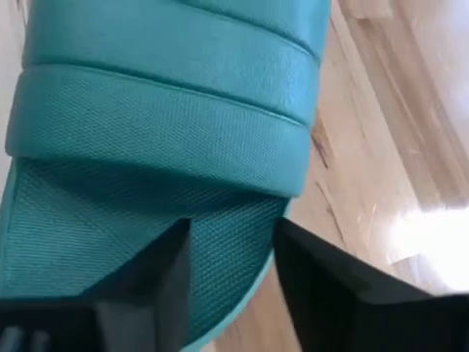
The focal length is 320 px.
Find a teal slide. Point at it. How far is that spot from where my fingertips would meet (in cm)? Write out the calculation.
Where the fingertips would meet: at (237, 229), depth ≈ 10.9 cm
Teal slide: at (162, 147), depth ≈ 8.6 cm
Ahead = object depth − fingertip depth = 8.6 − 10.9 = -2.3 cm
Right of the fingertips ≈ -2.2 cm
Down from the fingertips ≈ -2.6 cm
Total distance = √(ahead² + right² + down²) = √((-2.3)² + (-2.2)² + (-2.6)²) = 4.1 cm
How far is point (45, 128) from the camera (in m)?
0.082
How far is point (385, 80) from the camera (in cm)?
19.5
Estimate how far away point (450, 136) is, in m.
0.198
